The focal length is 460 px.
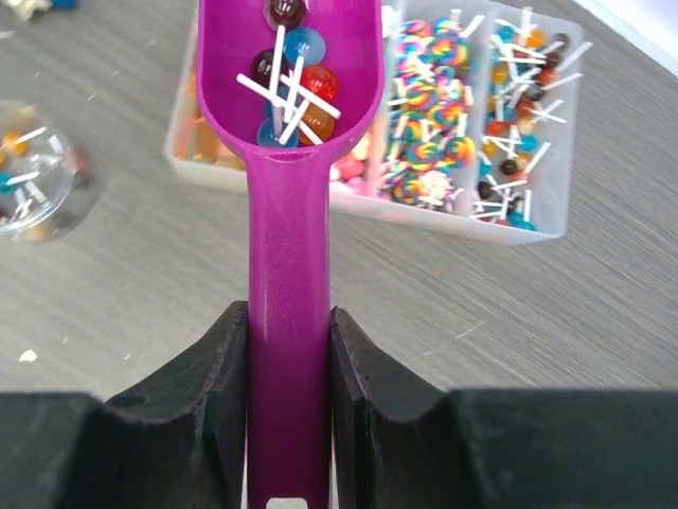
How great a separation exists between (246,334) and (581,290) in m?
0.38

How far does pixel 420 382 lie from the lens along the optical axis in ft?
0.28

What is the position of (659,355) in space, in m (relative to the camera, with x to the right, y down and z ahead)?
(0.280, 0.089, 0.423)

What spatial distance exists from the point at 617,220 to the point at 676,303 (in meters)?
0.09

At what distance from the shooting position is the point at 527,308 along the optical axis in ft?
1.31

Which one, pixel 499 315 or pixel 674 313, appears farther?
pixel 674 313

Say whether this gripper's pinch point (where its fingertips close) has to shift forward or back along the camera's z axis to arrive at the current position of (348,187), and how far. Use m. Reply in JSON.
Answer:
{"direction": "forward", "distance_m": 0.192}

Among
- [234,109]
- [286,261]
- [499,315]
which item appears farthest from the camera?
[499,315]

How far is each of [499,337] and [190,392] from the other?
1.163ft

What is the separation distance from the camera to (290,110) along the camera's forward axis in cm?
13.1

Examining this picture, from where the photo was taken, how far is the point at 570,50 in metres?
0.37

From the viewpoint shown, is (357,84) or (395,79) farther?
(395,79)

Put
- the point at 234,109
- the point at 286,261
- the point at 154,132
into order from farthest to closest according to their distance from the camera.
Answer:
the point at 154,132, the point at 234,109, the point at 286,261

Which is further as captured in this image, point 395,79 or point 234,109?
point 395,79

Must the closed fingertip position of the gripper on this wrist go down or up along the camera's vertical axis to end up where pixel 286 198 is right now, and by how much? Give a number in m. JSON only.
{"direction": "up", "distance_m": 0.034}

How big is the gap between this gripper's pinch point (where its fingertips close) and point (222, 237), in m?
0.21

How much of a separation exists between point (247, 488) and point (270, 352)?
3.5 centimetres

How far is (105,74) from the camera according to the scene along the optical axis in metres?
0.34

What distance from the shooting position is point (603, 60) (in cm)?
44.4

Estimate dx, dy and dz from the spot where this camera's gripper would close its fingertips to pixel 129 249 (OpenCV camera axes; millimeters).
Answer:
(-140, -24, 181)

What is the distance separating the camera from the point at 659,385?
420 millimetres

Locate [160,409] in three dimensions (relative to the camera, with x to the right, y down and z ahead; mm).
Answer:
(-26, 23, 65)

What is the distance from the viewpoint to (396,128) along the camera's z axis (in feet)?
1.14

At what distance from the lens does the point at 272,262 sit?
0.12 metres

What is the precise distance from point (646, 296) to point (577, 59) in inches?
8.46

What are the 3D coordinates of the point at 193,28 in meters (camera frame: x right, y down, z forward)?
(-0.117, -0.181, 0.358)

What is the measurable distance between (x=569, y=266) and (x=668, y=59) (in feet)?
0.75
